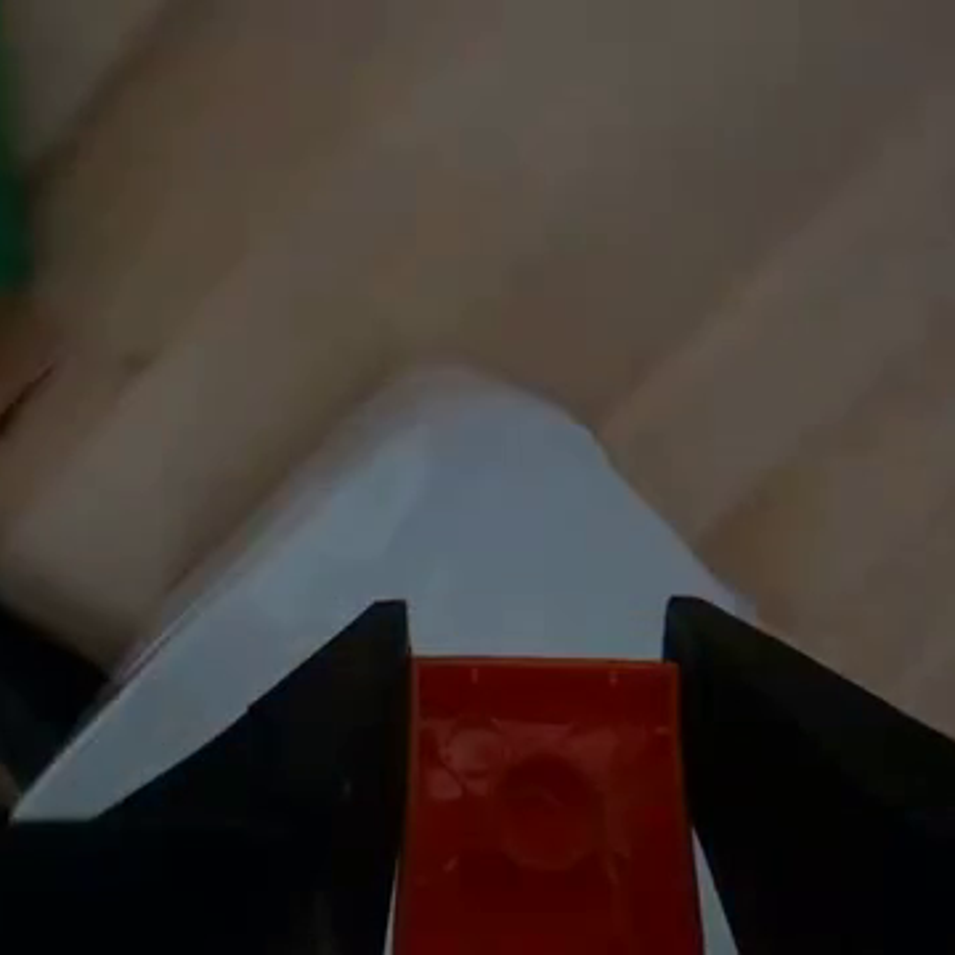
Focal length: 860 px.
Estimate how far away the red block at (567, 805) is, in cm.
9.0
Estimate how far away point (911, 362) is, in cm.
23.6
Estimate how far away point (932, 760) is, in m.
0.064
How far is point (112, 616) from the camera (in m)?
0.231
